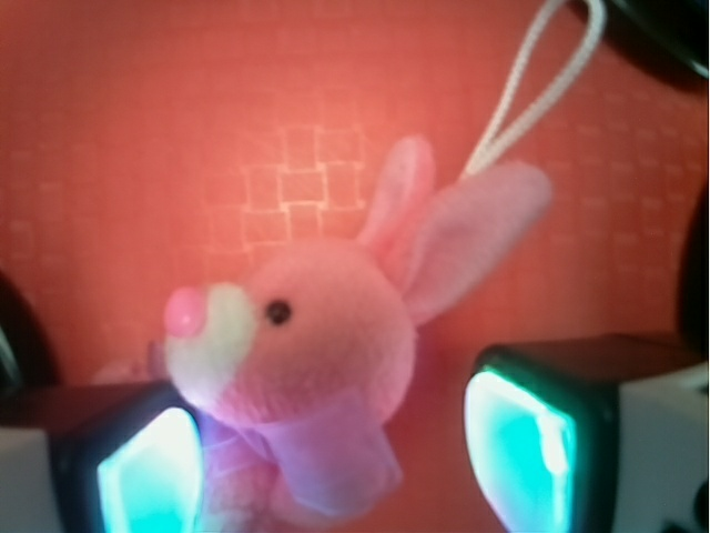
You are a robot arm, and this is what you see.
Judging from the image, how far is point (377, 37) from point (505, 167) (cm)?

4.5 centimetres.

Find the distance between point (416, 245) and the camera. Report lengths in cm.

8.8 centimetres.

Straight-line distance, point (326, 134) to point (53, 380) (cm)?

9.2 centimetres.

Work out how far point (505, 167) is from the camera's viewpoint. Report lengths in cm.

9.0 centimetres.

Range to point (53, 380) (cm)?

8.7 centimetres.

depth of point (326, 134)
Report lengths in cm.

8.9 centimetres.

If I'm looking through this camera, how far away is point (178, 262) (cm)?

8.8 centimetres.

Tell me the distance from the viewpoint to point (377, 37). Report lengths in cm.

8.9 centimetres.

